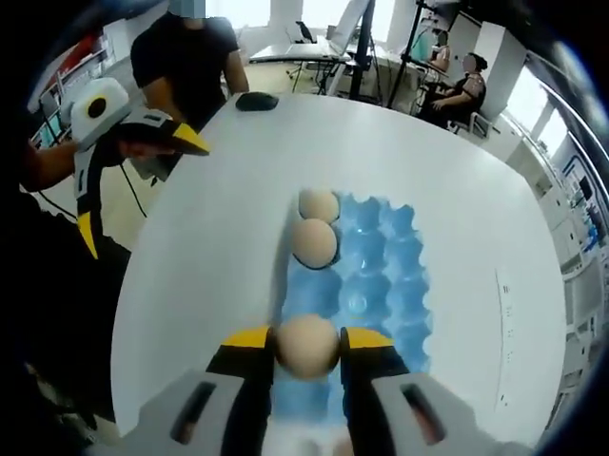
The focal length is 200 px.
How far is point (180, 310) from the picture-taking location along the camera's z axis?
0.578ft

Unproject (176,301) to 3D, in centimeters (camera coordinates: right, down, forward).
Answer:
(-14.6, 7.5, 18.0)

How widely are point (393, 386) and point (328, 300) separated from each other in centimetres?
12.4

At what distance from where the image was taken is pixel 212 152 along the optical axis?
0.30m

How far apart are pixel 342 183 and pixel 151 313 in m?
0.30

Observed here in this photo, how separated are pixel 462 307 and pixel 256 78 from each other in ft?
10.96

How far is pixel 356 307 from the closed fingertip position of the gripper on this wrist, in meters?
0.05

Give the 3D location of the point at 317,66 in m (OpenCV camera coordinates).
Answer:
(0.103, -1.691, 1.486)

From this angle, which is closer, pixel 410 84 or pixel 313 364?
pixel 313 364

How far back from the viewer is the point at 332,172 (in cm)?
28.9

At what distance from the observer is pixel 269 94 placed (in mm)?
372

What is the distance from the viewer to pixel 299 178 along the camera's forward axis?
0.28 m

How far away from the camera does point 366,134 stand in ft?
1.17

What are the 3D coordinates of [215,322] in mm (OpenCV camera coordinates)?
(-94, 90, 176)

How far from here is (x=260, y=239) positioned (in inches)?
8.88

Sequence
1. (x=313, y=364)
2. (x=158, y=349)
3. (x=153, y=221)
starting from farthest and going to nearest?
(x=153, y=221), (x=158, y=349), (x=313, y=364)

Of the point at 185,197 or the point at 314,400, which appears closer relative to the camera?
the point at 314,400

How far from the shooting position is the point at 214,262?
0.681 feet

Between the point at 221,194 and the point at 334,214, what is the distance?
0.16 meters

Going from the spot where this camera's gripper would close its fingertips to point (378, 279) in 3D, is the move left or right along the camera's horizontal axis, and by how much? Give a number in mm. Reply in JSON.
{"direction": "right", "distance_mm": 56}

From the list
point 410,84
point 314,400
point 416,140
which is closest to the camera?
point 314,400

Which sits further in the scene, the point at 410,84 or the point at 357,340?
the point at 410,84

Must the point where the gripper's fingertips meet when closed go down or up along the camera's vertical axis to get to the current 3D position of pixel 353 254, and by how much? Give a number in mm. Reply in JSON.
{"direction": "up", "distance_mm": 36}

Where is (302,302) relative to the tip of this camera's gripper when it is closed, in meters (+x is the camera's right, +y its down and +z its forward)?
(-0.016, 0.005, 0.043)

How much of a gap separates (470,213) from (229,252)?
0.41 meters

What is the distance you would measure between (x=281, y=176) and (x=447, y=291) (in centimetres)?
28.2

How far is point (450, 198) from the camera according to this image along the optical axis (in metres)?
0.29
